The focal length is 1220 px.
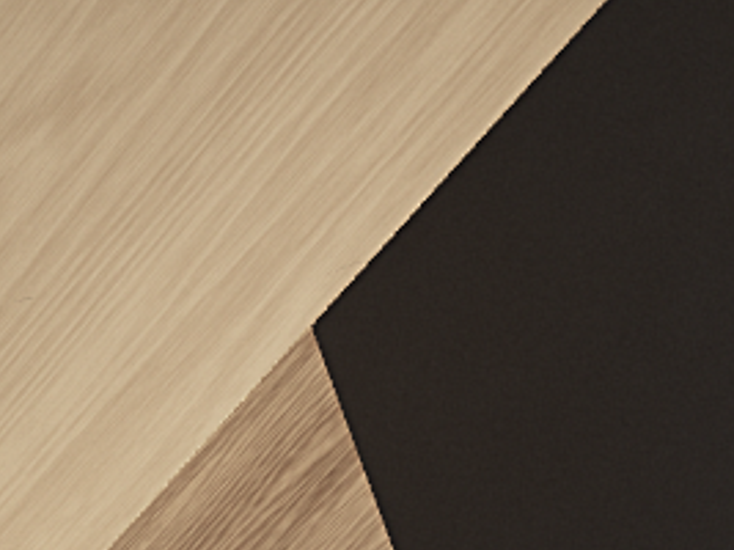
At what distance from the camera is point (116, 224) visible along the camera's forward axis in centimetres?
43.2

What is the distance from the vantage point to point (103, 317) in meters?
0.449

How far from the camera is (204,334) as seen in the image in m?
0.463

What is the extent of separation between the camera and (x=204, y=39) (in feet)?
1.331

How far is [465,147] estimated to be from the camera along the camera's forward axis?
0.449 metres

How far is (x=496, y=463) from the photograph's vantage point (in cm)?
86.0

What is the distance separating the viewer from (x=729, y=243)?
2.615 feet
